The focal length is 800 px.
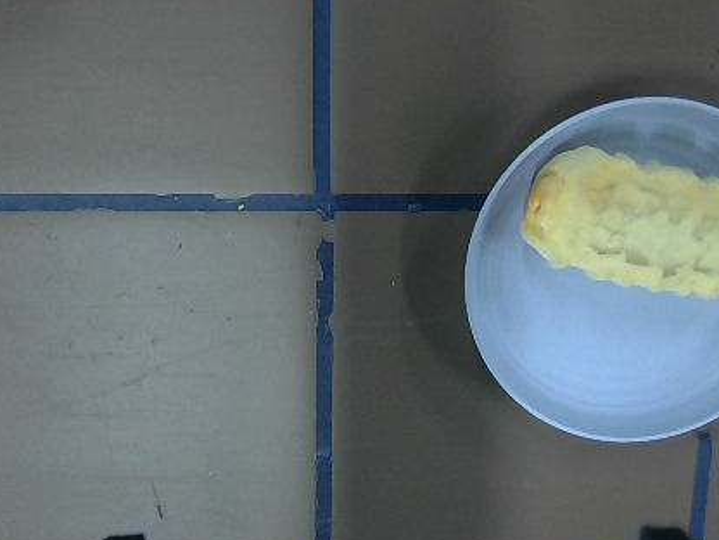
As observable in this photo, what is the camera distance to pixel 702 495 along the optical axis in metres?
0.521

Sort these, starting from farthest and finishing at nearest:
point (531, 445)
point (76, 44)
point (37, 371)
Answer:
point (531, 445) → point (37, 371) → point (76, 44)

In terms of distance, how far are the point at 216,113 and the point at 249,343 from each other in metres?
0.136

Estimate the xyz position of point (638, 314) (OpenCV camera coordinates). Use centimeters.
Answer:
(16.6, 2.6, 48.7)

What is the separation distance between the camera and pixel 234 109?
447 millimetres

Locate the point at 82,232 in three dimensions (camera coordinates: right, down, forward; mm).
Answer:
(-160, -21, 456)

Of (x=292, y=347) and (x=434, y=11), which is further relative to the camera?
(x=292, y=347)

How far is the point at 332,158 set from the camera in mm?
457

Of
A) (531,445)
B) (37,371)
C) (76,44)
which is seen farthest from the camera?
(531,445)

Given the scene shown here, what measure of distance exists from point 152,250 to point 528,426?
0.253 metres

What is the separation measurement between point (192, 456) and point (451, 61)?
0.922 feet

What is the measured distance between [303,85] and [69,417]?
0.243 metres

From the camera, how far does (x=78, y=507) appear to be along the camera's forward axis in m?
0.494

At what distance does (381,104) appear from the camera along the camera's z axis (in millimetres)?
452

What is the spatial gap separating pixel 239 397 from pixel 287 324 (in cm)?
5.5

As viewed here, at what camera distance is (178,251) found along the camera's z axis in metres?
0.462

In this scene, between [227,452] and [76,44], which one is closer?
[76,44]

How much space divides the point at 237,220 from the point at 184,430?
0.134 meters

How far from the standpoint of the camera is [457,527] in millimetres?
514

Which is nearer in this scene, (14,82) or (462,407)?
(14,82)

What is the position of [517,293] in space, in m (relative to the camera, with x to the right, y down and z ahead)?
(0.092, 0.014, 0.474)

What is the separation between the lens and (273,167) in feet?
1.494

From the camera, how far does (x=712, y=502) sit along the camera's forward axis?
52.3 cm
